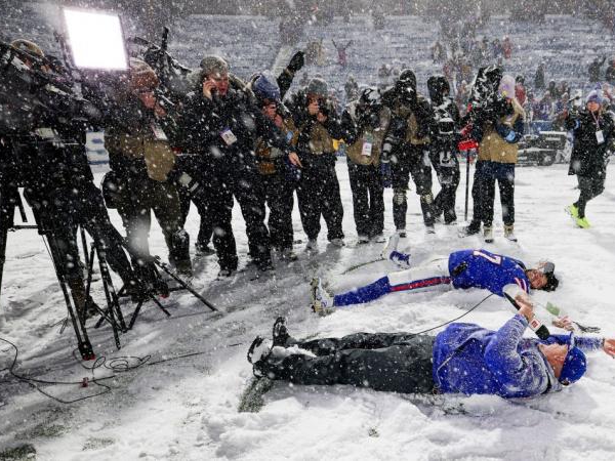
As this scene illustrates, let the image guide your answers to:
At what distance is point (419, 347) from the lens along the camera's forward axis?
2686 millimetres

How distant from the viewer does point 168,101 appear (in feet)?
13.5

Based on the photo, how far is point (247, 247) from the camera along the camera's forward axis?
19.4ft

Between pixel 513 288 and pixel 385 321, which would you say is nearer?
pixel 513 288

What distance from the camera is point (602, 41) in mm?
24292

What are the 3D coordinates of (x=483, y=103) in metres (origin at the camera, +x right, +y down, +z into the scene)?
(2.14, -1.54, 5.13)

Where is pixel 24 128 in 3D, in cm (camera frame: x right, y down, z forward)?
(-202, -73, 308)

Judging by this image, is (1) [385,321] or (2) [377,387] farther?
(1) [385,321]

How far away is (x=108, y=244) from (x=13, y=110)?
1.15 meters

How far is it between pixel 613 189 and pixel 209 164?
28.9 ft

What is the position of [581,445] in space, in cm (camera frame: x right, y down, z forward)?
(143, 112, 219)

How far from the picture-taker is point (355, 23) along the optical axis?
25931 millimetres

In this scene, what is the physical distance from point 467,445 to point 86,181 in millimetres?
3187

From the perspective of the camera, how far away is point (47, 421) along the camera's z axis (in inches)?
103

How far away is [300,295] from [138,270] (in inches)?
60.0

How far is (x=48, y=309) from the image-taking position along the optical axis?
413 centimetres

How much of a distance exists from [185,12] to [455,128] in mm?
23629

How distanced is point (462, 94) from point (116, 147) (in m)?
15.5

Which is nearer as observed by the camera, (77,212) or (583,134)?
(77,212)

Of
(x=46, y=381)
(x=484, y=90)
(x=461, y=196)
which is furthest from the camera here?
(x=461, y=196)

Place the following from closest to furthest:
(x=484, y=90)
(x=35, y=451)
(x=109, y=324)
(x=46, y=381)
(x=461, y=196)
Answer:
(x=35, y=451)
(x=46, y=381)
(x=109, y=324)
(x=484, y=90)
(x=461, y=196)

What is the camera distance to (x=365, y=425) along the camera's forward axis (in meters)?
2.42

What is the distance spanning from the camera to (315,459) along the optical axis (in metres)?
2.20
